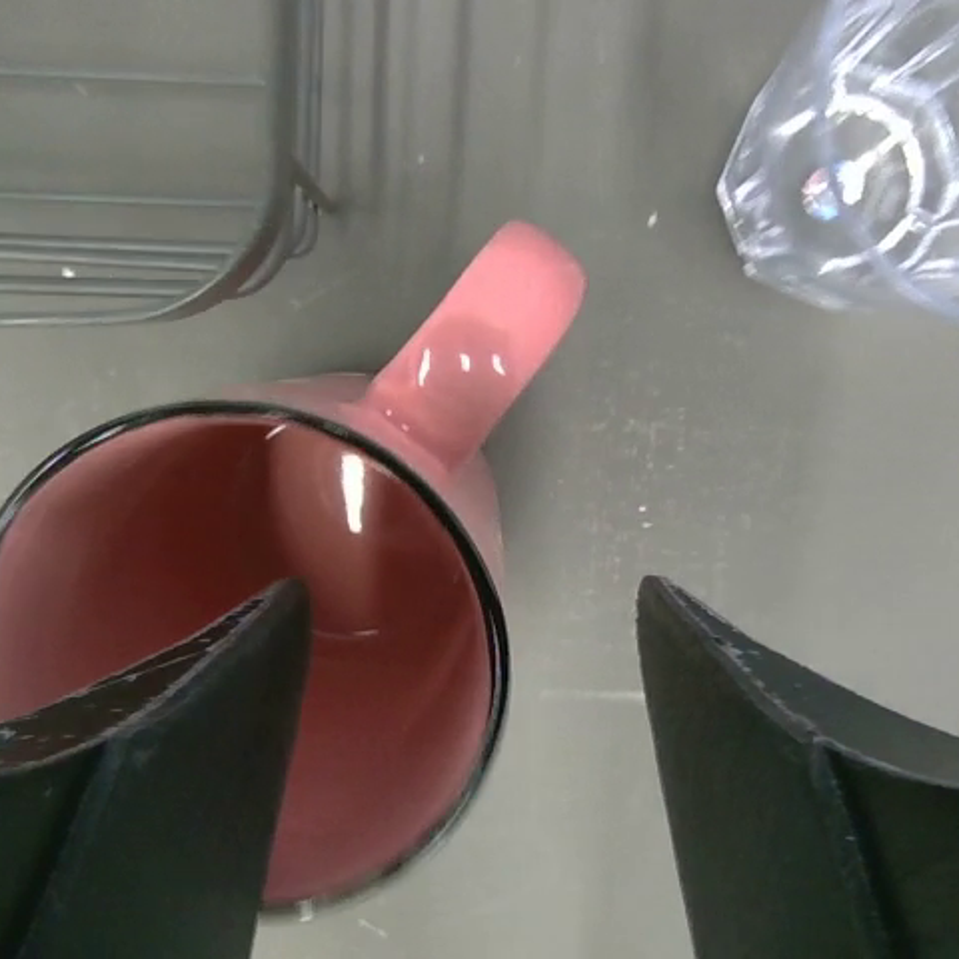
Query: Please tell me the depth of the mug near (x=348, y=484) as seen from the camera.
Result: roughly 8.8 in
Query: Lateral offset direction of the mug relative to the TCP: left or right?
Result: left
